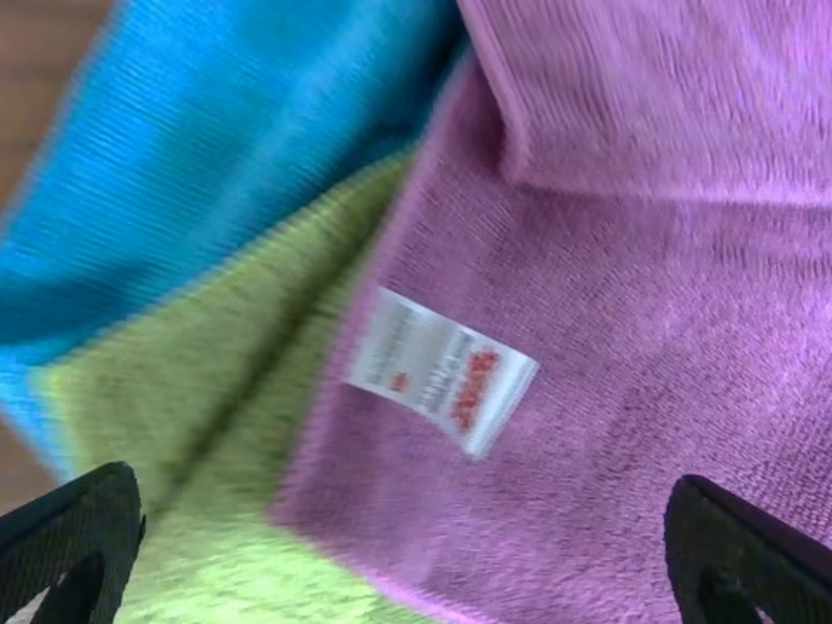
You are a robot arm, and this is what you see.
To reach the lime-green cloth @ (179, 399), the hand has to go left.
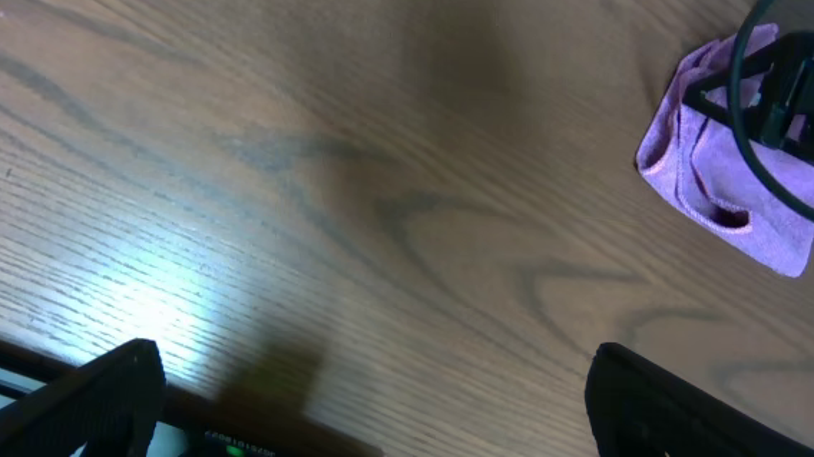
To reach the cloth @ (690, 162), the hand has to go right.
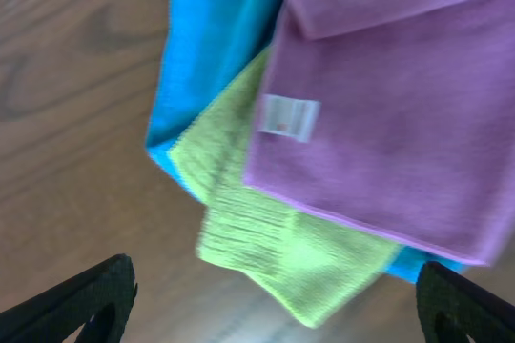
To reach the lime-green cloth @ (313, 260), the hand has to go right.
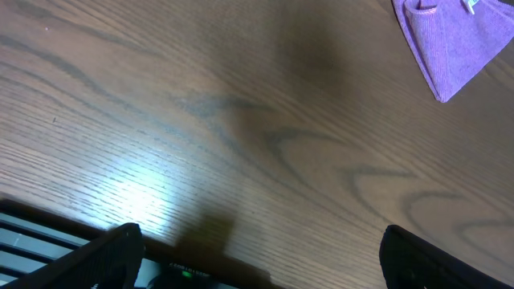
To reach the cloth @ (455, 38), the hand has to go right.
